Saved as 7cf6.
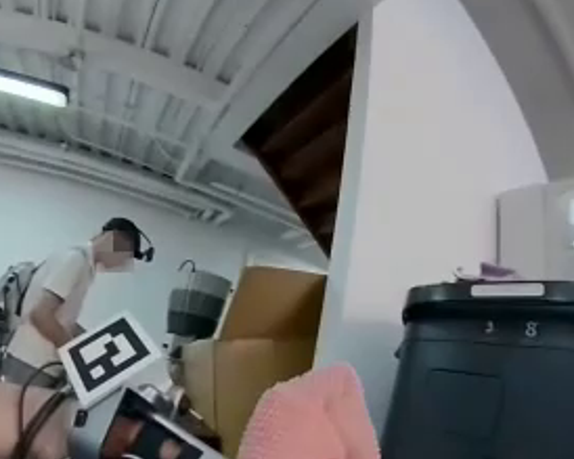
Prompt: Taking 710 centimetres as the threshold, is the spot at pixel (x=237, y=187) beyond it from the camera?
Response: No.

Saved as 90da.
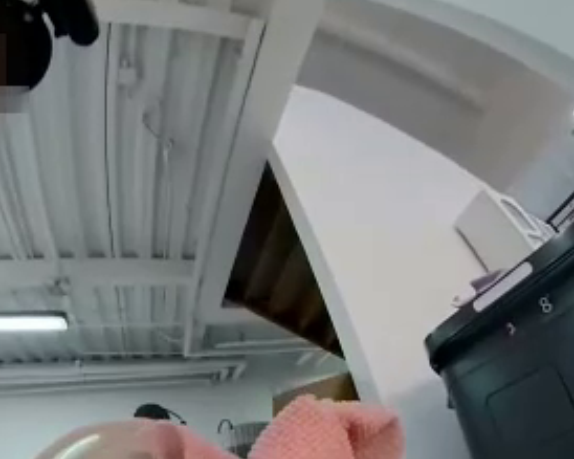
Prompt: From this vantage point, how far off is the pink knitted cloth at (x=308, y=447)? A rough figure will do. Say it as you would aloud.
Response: Nine centimetres.

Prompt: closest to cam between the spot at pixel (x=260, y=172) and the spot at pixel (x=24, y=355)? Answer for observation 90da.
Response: The spot at pixel (x=260, y=172).

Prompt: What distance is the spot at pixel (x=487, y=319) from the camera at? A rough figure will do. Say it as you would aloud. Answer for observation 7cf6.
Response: Fifty-five centimetres.

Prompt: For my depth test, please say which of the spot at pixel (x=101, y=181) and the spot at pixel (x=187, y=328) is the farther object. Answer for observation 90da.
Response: The spot at pixel (x=187, y=328).

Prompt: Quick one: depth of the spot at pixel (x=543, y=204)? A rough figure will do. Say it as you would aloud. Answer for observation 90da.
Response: Five hundred eight centimetres.

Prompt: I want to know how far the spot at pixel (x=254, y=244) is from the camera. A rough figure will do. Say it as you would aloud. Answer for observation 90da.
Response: Two hundred thirty-four centimetres.

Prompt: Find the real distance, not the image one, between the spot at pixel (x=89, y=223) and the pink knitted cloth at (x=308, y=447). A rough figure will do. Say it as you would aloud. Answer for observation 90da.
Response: Two hundred thirty-four centimetres.

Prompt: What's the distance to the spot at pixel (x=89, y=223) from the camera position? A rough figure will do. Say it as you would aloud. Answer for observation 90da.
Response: One hundred ninety-nine centimetres.

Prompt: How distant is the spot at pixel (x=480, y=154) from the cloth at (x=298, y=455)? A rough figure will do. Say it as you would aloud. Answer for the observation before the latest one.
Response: One hundred ninety-four centimetres.

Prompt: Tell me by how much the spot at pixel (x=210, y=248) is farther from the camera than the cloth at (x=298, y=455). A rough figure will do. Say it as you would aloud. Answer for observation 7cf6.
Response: Three hundred sixty-two centimetres.

